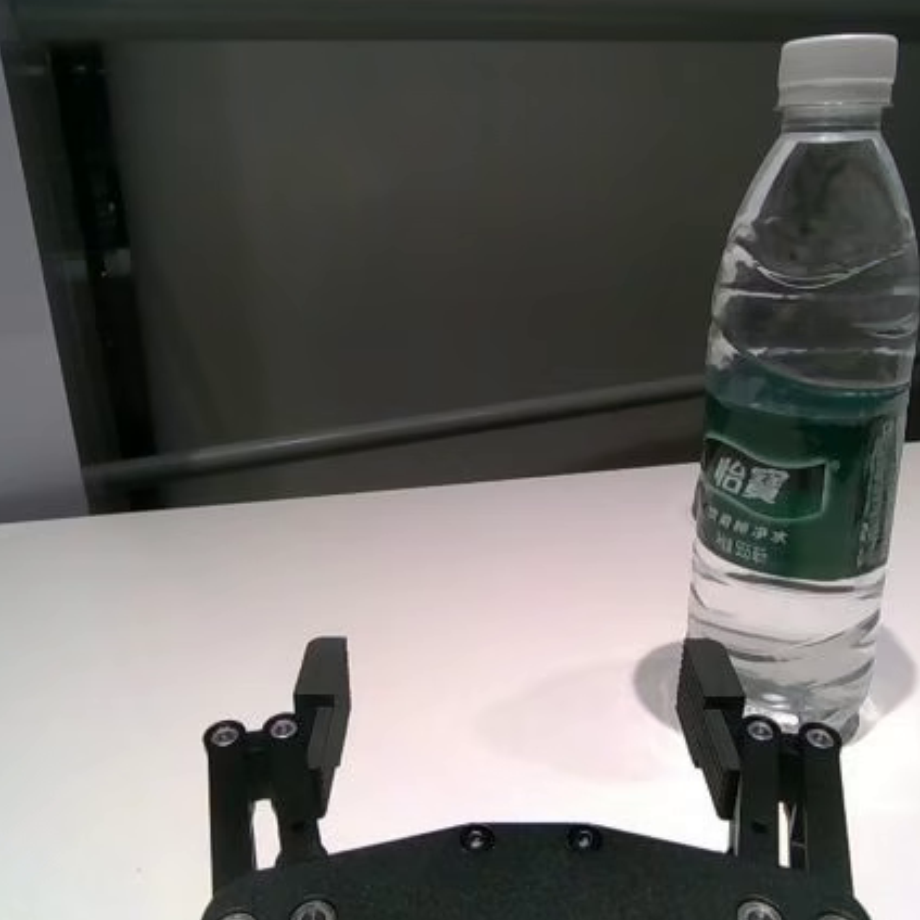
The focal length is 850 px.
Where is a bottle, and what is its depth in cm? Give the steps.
Pixel: (816, 294)
Opposite edges: (707, 365), (907, 391)
Span in the image = sqrt((907 - 707)^2 + (391 - 365)^2) = 202 px
Actual span ≈ 5.6 cm
Distance from the camera = focal length * actual span / span in the image = 850 * 5.6 / 202 = 23.6 cm
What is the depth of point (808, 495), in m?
0.248
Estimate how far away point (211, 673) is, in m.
0.333
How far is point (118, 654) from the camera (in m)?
0.346
